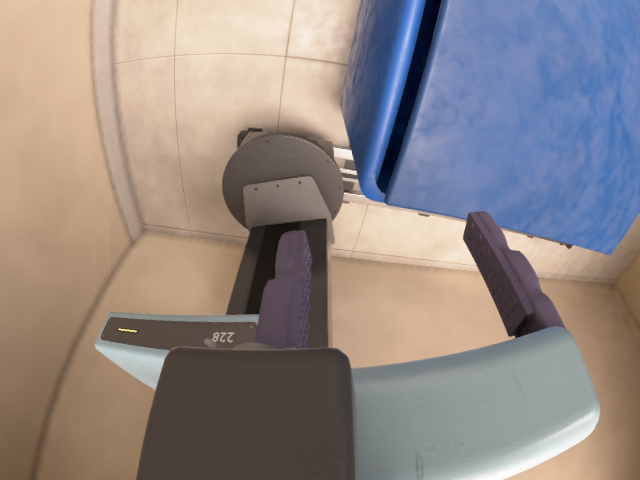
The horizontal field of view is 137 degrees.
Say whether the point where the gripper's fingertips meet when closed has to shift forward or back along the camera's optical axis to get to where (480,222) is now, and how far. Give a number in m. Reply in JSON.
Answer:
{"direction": "back", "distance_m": 0.019}

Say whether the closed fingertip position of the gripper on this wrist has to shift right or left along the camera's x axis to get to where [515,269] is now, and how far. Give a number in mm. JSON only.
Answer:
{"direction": "right", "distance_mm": 74}

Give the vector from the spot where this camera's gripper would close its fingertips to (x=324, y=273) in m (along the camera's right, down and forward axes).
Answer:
(0.017, 0.095, 0.643)

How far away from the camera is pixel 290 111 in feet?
3.120

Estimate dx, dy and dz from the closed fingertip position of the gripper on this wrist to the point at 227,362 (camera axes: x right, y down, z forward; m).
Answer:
(-0.009, 0.017, -0.083)

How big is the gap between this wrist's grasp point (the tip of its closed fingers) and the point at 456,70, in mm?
332

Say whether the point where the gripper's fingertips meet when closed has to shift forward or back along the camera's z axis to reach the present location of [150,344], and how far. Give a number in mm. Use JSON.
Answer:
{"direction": "forward", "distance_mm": 186}

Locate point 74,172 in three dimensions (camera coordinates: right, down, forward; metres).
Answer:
(-0.976, -0.268, 0.721)

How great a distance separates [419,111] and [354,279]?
43.22 inches

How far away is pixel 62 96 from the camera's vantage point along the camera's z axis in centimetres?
53.7

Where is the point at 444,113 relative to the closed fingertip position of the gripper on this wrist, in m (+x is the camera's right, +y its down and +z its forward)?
(0.178, -0.178, 0.198)

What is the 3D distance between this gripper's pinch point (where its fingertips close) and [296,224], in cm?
84.5

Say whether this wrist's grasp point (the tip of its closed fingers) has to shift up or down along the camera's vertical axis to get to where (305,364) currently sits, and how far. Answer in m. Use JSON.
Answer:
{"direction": "down", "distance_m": 0.016}

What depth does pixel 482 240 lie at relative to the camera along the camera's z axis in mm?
95

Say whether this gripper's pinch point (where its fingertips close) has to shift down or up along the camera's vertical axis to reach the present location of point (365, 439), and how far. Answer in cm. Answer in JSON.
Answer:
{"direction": "down", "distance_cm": 3.6}

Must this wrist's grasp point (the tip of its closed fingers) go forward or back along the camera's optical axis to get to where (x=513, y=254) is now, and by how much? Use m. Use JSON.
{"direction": "back", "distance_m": 0.036}

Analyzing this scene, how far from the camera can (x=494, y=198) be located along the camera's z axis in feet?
1.325

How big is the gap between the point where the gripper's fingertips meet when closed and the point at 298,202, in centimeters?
81.3

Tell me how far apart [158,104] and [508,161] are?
1.220 metres

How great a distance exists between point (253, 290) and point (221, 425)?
75.4cm
